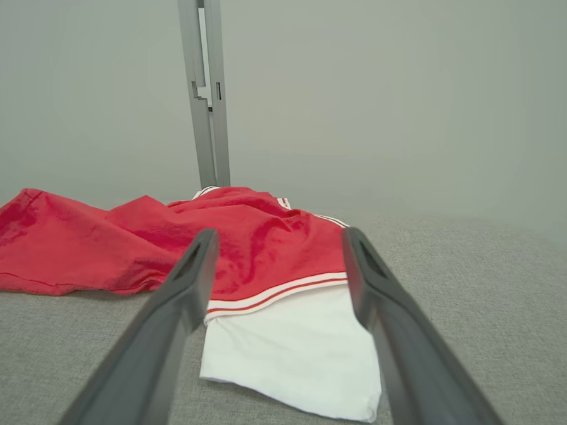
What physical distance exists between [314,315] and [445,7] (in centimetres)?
62.7

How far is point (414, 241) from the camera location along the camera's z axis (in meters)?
0.382

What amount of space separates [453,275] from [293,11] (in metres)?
0.540

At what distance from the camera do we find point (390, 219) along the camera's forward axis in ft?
1.427

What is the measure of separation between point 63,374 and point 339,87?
63.9cm

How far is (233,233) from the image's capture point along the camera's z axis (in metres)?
0.307

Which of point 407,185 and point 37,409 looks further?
point 407,185

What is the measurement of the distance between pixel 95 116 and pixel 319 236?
2.127ft

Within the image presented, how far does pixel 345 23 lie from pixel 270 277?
53.7 centimetres

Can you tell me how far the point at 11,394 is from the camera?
19.3 centimetres

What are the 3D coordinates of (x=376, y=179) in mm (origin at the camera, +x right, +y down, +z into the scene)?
(219, -77, 745)

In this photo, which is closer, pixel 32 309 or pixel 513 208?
pixel 32 309

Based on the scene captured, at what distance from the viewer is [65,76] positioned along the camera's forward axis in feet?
2.171

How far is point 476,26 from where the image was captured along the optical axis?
0.591 m

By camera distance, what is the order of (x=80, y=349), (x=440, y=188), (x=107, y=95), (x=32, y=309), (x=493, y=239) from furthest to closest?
(x=440, y=188)
(x=107, y=95)
(x=493, y=239)
(x=32, y=309)
(x=80, y=349)

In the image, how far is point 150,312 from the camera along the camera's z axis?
72 millimetres

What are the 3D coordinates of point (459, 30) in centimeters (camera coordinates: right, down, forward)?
(33.3, -34.5, 59.5)

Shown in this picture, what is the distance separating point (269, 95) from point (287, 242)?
434 mm

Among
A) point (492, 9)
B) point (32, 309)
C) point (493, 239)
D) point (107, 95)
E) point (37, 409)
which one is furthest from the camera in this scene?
point (107, 95)

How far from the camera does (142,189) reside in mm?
777

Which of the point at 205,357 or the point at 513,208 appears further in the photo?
the point at 513,208

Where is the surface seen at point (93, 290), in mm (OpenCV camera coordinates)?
(-174, 72, 276)

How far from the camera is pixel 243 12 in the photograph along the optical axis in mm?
592
